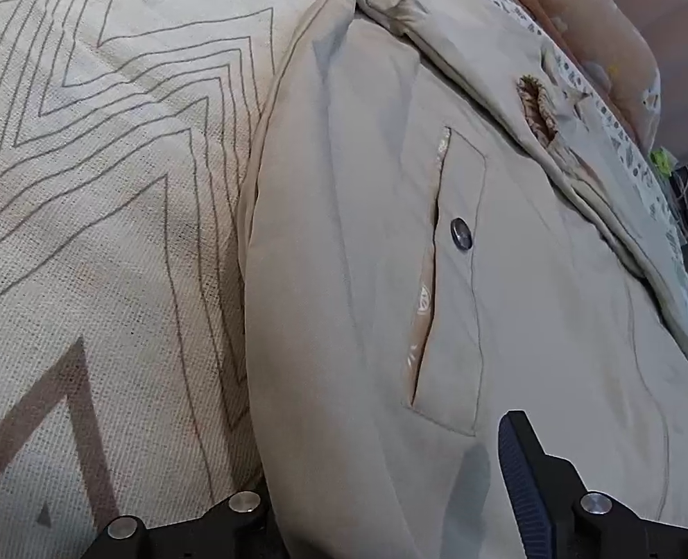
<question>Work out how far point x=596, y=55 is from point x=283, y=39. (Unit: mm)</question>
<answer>about 1091 mm</answer>
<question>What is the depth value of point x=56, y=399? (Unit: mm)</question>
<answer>about 73 mm</answer>
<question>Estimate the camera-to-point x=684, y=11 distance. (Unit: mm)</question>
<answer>about 1043 mm</answer>
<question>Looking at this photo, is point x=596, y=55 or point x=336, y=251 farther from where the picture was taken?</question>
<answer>point x=596, y=55</answer>
